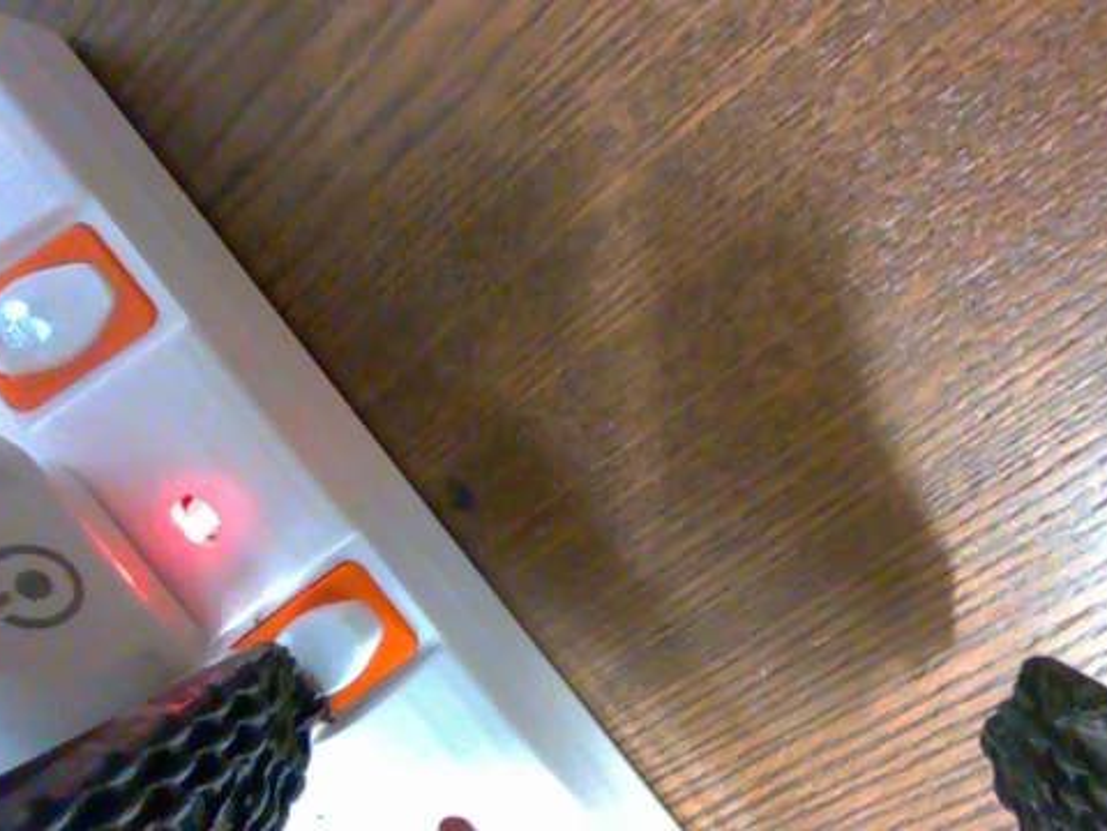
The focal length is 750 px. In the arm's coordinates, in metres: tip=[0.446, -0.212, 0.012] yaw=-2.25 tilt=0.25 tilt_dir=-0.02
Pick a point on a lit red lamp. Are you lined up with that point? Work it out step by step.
Lit red lamp: pixel (199, 518)
Spot straight below the gripper: (677, 613)
Offset right in the picture: about -0.057 m
Offset up in the picture: about 0.022 m
Picture right, in the arm's axes = (cos(yaw), sin(yaw)) = (cos(-2.25), sin(-2.25)) = (-0.628, -0.778)
Picture up, in the arm's axes = (-sin(yaw), cos(yaw)) = (0.778, -0.628)
Move = offset right * picture right + offset up * picture up = -0.057 * (-0.628, -0.778) + 0.022 * (0.778, -0.628) = (0.053, 0.031) m
Target = tip + move = (0.446, -0.212) + (0.053, 0.031) = (0.499, -0.181) m
Distance to move = sqrt(0.053^2 + 0.031^2) = 0.061 m
Lined up (within 0.02 m)? 0.061 >= 0.02, so no
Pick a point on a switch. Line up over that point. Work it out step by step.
Switch: pixel (342, 635)
Spot straight below the gripper: (677, 613)
Offset right in the picture: about -0.040 m
Offset up in the picture: about 0.006 m, after correcting for the viewing angle (in raw pixels, the point is below the landing spot)
Picture right, in the arm's axes = (cos(yaw), sin(yaw)) = (cos(-2.25), sin(-2.25)) = (-0.628, -0.778)
Picture up, in the arm's axes = (-sin(yaw), cos(yaw)) = (0.778, -0.628)
Move = offset right * picture right + offset up * picture up = -0.040 * (-0.628, -0.778) + 0.006 * (0.778, -0.628) = (0.030, 0.027) m
Target = tip + move = (0.446, -0.212) + (0.030, 0.027) = (0.476, -0.185) m
Distance to move = sqrt(0.030^2 + 0.027^2) = 0.040 m
Lined up to begin with (within 0.02 m)? 0.040 >= 0.02, so no
